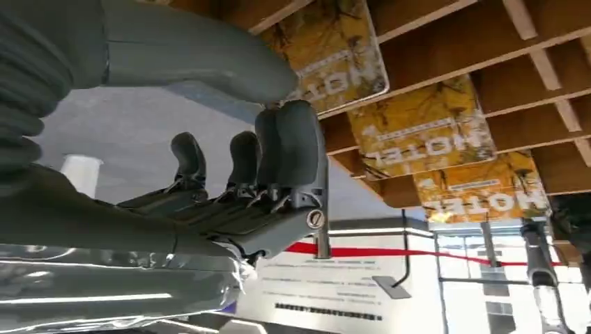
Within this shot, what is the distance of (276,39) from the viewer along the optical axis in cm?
14.5
